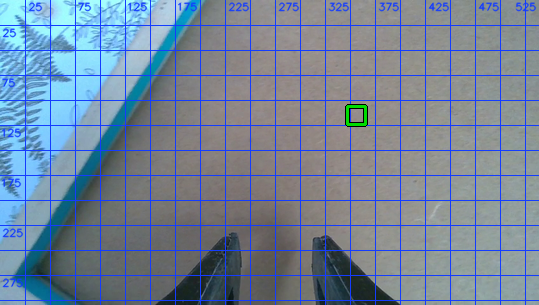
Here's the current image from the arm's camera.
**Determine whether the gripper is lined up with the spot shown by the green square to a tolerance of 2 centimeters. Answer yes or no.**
No

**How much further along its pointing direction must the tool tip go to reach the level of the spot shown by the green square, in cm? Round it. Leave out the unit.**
6

